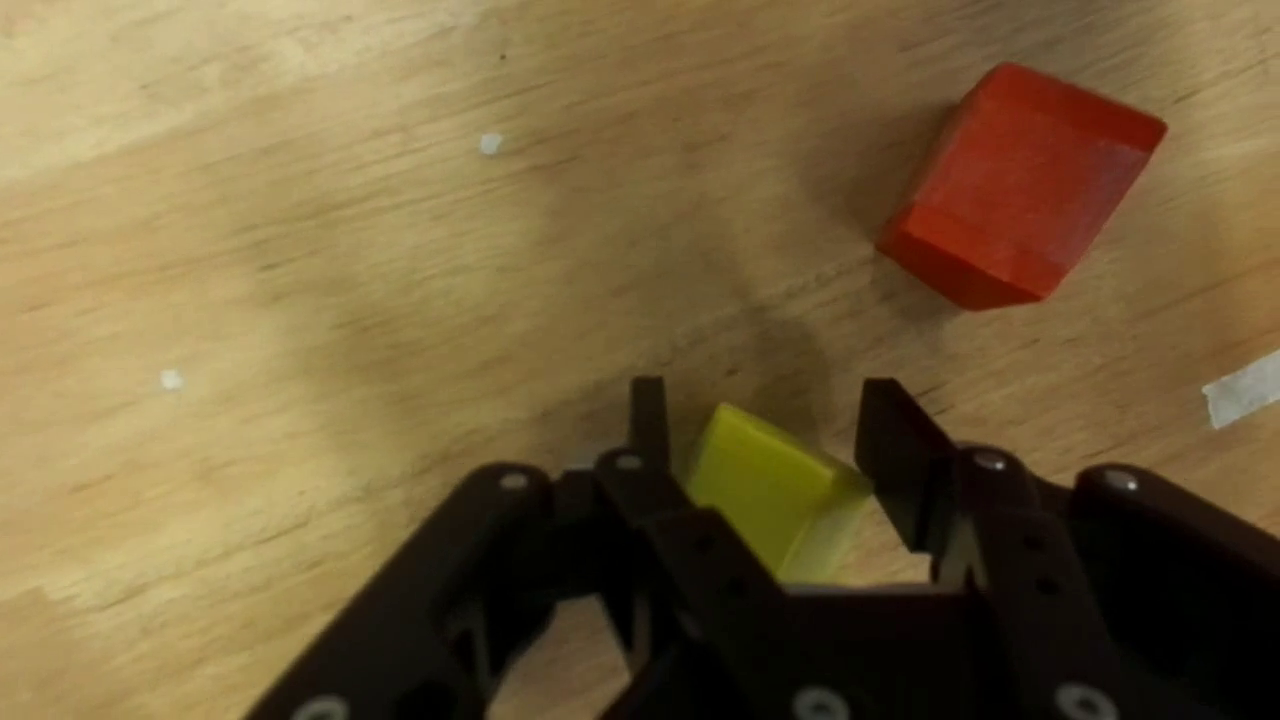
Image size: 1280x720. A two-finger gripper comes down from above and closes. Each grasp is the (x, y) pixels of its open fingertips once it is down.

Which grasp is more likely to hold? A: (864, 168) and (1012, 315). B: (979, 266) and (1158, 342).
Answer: A

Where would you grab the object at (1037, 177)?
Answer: [[780, 222], [1142, 182]]

